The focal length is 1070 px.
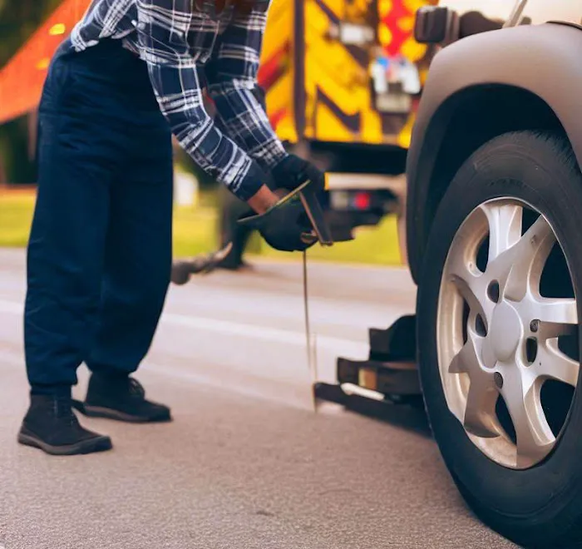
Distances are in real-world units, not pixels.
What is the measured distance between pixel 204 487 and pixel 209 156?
95 centimetres

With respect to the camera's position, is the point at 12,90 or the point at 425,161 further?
the point at 12,90

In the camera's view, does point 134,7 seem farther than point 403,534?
Yes

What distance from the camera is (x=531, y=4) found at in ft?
9.12

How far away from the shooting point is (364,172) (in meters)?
9.44

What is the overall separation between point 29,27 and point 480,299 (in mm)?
3953

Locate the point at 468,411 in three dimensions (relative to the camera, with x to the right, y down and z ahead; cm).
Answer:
(45, 35, 272)

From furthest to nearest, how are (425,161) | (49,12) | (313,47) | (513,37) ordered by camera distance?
1. (313,47)
2. (49,12)
3. (425,161)
4. (513,37)

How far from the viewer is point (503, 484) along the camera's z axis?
254cm

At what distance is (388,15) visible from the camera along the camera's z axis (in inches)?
351

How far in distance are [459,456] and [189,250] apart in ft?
32.4

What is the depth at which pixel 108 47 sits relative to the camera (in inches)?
132

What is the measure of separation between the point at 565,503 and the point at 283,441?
4.70ft

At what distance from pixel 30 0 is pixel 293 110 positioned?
9.38ft

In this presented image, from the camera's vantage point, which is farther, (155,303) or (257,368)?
(257,368)

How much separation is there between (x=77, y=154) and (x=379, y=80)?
19.3 feet

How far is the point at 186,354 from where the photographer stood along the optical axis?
5.50 m

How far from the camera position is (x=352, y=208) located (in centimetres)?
928

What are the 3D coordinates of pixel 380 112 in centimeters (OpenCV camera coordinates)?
(75, -135, 899)

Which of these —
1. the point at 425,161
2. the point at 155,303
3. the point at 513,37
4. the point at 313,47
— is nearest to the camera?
the point at 513,37

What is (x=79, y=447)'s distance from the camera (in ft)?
11.0

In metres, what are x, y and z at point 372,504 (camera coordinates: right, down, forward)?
(0.22, 0.61, 2.87)

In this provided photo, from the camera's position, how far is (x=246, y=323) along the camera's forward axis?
21.9 feet
